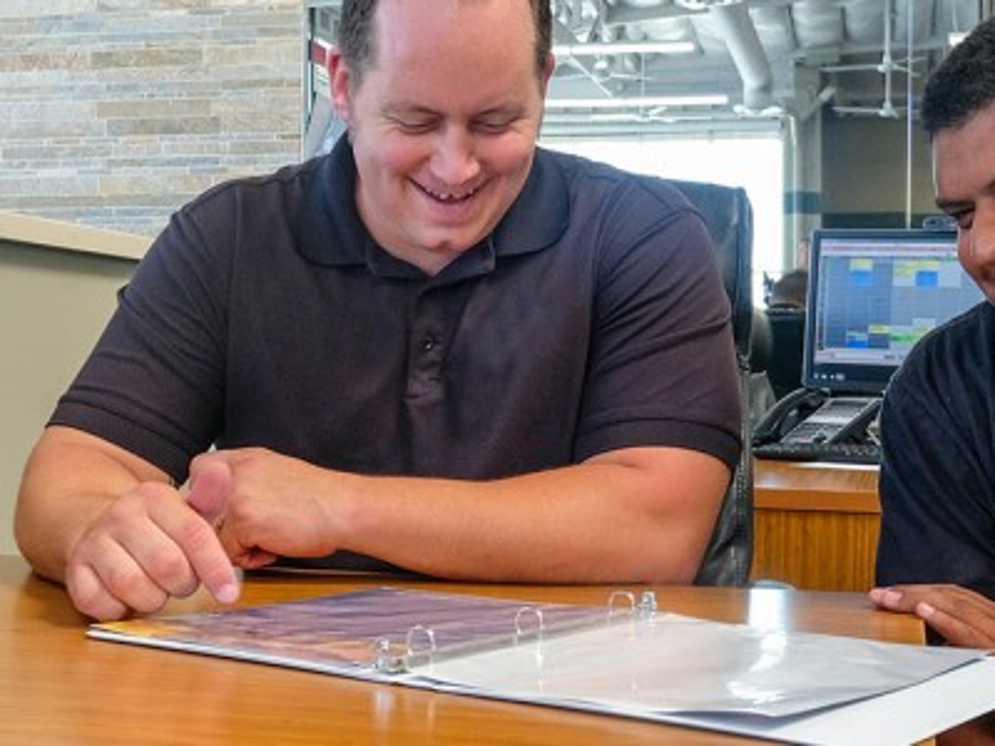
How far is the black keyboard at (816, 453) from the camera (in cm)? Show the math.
Edges: (753, 452), (881, 454)
Actual span across the view ~ 21.1 cm
Span in the image = sqrt((881 - 753)**2 + (454 - 452)**2) = 128 px
Focal length ~ 1930 px
Depth = focal length * actual span / span in the image = 1930 * 21.1 / 128 = 318.1 cm
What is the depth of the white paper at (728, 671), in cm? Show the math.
Edges: (424, 664), (937, 678)
Actual span across the view ~ 23.3 cm
Span in the image = sqrt((937 - 424)**2 + (678 - 664)**2) = 513 px
Depth = focal length * actual span / span in the image = 1930 * 23.3 / 513 = 87.7 cm
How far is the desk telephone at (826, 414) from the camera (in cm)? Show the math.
Edges: (763, 420), (873, 422)
Actual span across the view ~ 19.7 cm
Span in the image = sqrt((873 - 763)**2 + (422 - 420)**2) = 110 px
Depth = focal length * actual span / span in the image = 1930 * 19.7 / 110 = 345.6 cm
